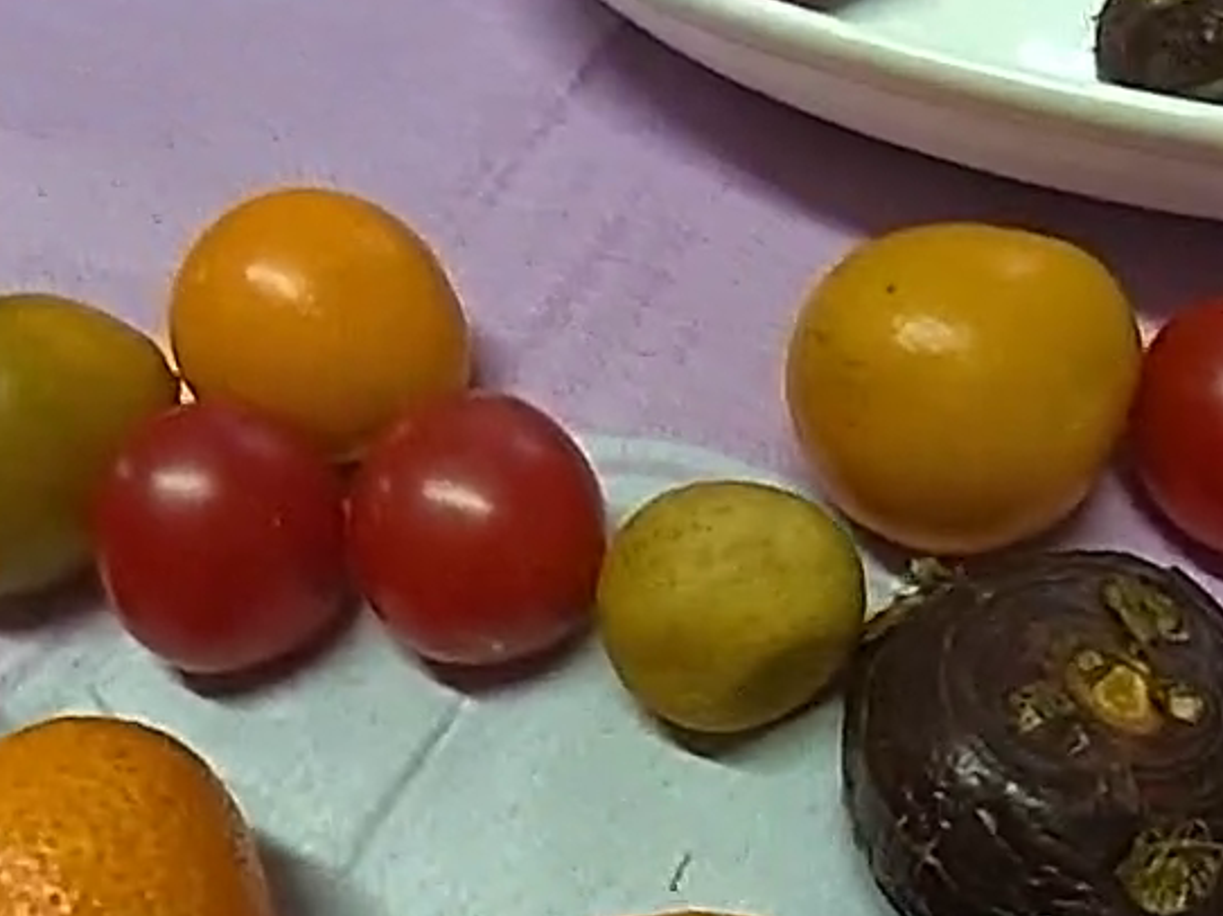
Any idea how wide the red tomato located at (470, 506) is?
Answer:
About 1.1 inches
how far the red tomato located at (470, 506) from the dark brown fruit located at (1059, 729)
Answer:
About 2.5 inches
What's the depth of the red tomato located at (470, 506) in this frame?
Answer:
About 5.7 inches
